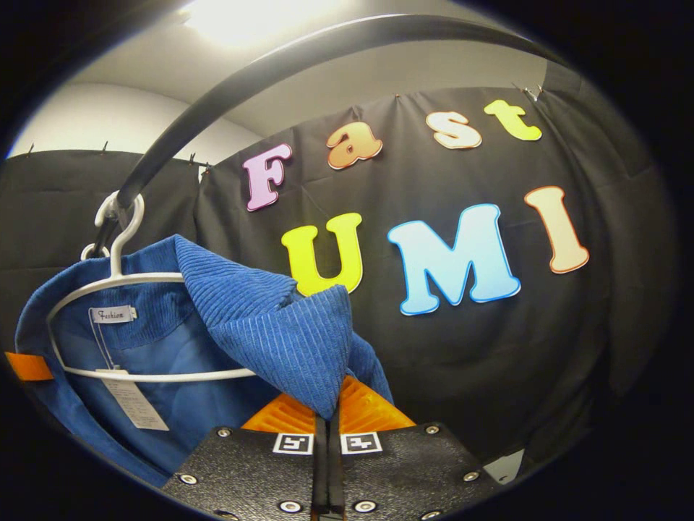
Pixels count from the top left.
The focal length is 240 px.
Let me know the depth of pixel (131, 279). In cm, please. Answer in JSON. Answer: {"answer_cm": 11.8}
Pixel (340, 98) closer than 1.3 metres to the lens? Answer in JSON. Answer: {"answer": false}
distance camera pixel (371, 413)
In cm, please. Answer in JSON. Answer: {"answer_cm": 8.1}
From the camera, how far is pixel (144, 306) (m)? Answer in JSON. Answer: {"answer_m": 0.130}
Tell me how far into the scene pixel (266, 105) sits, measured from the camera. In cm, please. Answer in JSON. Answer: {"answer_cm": 175.1}
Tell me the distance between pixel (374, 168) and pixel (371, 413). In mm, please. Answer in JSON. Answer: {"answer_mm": 755}
